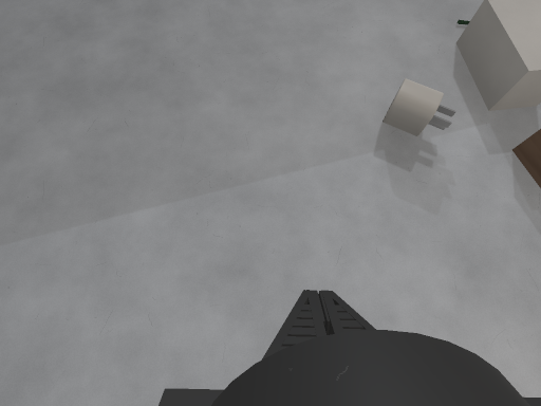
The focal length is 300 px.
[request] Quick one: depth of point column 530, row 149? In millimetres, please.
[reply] 254 millimeters
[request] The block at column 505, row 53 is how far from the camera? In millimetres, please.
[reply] 261 millimeters
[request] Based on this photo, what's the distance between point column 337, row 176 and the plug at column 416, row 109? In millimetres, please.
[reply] 82 millimeters
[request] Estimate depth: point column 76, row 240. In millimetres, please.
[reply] 240 millimeters
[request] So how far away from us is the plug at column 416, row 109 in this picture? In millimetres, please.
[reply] 247 millimeters
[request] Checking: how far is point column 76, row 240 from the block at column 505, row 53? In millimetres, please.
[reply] 389 millimeters
